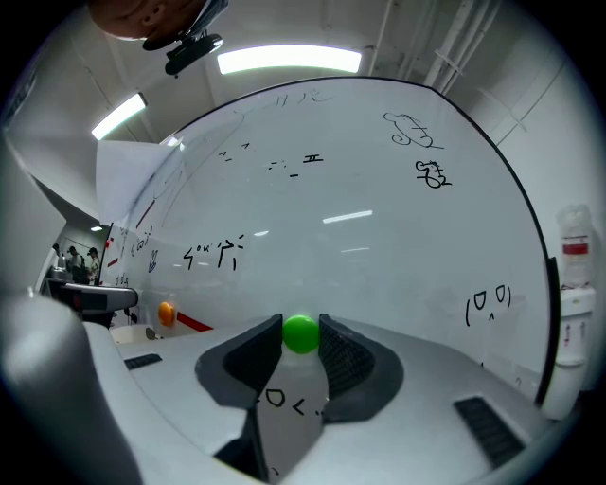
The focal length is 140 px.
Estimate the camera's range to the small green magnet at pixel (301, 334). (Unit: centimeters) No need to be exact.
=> 10cm
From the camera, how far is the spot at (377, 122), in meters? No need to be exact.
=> 0.17m
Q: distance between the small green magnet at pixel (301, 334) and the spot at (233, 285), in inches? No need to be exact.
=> 3in
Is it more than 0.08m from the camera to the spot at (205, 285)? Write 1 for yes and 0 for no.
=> 1
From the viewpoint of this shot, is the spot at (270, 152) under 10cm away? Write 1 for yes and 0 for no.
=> 0
